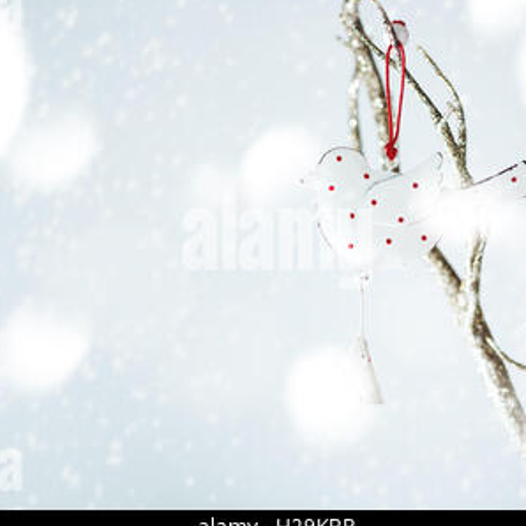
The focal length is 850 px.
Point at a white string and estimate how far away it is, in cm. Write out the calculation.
Location: (362, 304)
Endpoints: (362, 338), (364, 274)
Size in pixels = sqrt((364 - 362)**2 + (338 - 274)**2) = 64 px
Real size ~ 2.6 cm
Depth = focal length * real size / size in pixels = 850 * 2.6 / 64 = 34.5 cm
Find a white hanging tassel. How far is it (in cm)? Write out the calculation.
Location: (364, 359)
Endpoints: (360, 276), (368, 403)
Size in pixels = sqrt((368 - 360)**2 + (403 - 276)**2) = 127 px
Real size ~ 5.3 cm
Depth = focal length * real size / size in pixels = 850 * 5.3 / 127 = 35.5 cm
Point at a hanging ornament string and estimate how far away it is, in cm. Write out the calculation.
Location: (390, 101)
Endpoints: (392, 159), (396, 41)
Size in pixels = sqrt((396 - 392)**2 + (159 - 41)**2) = 118 px
Real size ~ 4.9 cm
Depth = focal length * real size / size in pixels = 850 * 4.9 / 118 = 35.3 cm
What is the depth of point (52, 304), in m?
0.486
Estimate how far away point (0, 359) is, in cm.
48.3
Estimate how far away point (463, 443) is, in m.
0.479
